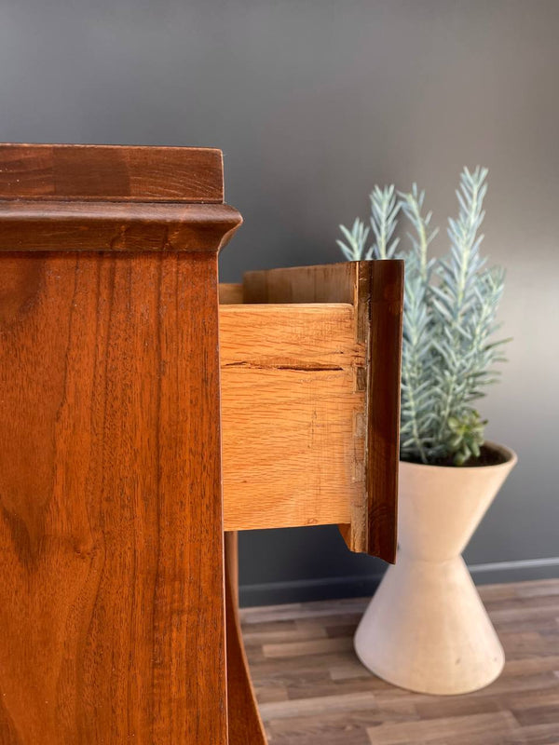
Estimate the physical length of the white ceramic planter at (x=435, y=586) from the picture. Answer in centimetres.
That's around 46.7 centimetres.
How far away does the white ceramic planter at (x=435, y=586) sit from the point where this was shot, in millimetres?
Roughly 2128 millimetres from the viewpoint.
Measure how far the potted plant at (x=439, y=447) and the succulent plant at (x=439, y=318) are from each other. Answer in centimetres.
Around 27.3 centimetres.
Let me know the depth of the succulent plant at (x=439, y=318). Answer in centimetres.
That's 216.1 centimetres.
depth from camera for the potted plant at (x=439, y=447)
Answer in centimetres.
The camera is 214.0 centimetres from the potted plant at (x=439, y=447).
